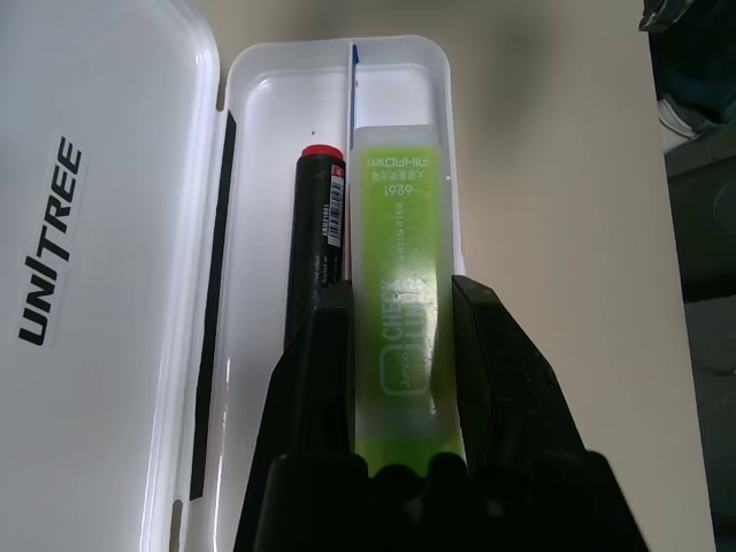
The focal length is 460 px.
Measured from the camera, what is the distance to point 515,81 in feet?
0.596

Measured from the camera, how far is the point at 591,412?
0.147 m

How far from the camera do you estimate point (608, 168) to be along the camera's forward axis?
0.169 m

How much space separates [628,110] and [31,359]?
21.1 cm

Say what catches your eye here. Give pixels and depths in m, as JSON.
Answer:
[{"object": "red marker", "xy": [316, 247], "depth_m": 0.150}, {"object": "light green highlighter", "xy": [403, 335], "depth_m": 0.102}]

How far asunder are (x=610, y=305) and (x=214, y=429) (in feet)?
0.459

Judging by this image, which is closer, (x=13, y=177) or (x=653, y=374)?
(x=13, y=177)

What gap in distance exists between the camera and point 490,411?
7.5cm

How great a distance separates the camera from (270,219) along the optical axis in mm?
168

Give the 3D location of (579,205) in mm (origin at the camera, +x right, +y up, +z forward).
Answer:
(78, 26, 166)

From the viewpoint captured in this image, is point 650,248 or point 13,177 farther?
point 650,248

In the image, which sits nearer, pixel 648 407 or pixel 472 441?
pixel 472 441

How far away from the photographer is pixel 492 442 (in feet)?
0.252

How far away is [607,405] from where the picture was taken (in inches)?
5.79

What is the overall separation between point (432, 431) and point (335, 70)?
147 mm

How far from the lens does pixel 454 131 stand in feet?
0.581

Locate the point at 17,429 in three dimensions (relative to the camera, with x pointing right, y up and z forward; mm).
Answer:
(-77, -34, 99)

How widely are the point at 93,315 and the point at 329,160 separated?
0.087 m
